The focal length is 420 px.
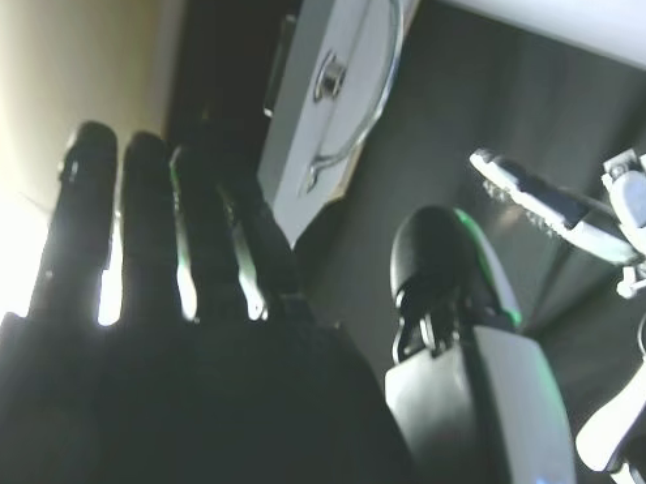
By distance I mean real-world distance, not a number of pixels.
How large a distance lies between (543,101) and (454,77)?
199 millimetres

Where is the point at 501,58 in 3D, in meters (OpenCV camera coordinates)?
(0.394, -0.406, 0.959)

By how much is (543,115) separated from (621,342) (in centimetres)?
54.0

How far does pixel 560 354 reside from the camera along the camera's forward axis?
39.94 inches

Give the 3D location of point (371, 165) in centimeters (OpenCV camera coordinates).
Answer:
(12.4, -20.0, 111.7)

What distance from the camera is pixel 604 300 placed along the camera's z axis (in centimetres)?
94.6

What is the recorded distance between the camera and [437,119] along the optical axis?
1.040 meters

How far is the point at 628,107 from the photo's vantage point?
0.874 metres

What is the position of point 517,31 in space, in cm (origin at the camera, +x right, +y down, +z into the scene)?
(41.7, -45.2, 93.1)

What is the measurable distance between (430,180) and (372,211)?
16.7cm

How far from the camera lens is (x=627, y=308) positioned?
932 mm

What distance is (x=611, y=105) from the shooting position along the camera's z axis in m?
0.887

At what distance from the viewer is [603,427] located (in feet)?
2.004

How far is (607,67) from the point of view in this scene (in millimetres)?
876

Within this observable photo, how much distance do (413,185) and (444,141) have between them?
128mm

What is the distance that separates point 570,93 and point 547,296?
0.450 metres

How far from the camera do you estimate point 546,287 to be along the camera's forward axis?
3.259ft
